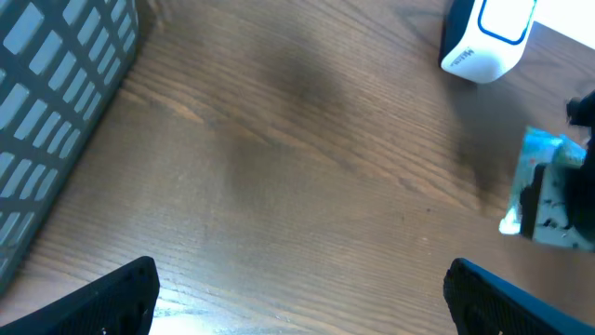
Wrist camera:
Operator: Estimate the camera's range to the spot at pixel (332,101). Use a full sentence.
Robot: Looking through the camera, the spot at pixel (332,101) is about 37.7 cm away.
Operator: In this image, is the spot at pixel (415,308) over 82 cm away from the camera?
Robot: no
Operator: How far away from the viewer does the spot at pixel (356,228) sit? Use a full sentence.
Robot: From the lens, the spot at pixel (356,228) is about 35.3 cm away.
Operator: What distance separates the spot at pixel (214,247) from the camera? Use a full sentence.
Robot: Looking through the camera, the spot at pixel (214,247) is about 31.3 cm away.
Operator: Has the spot at pixel (316,107) got more than 70 cm of space between it and the camera?
Robot: no
Operator: What is the depth value of the spot at pixel (112,16)? Use a full sentence.
Robot: From the viewpoint of this photo, the spot at pixel (112,16) is 23.1 cm away.
Operator: Estimate the distance from the camera to the spot at pixel (493,112). Use a full sentence.
Robot: The spot at pixel (493,112) has a depth from the camera of 43.5 cm.
Operator: what is distance between the spot at pixel (332,101) and the spot at pixel (112,16)
Use a full sentence.
Robot: Measured in 3D, the distance from the spot at pixel (332,101) to the spot at pixel (112,16) is 23.9 cm.
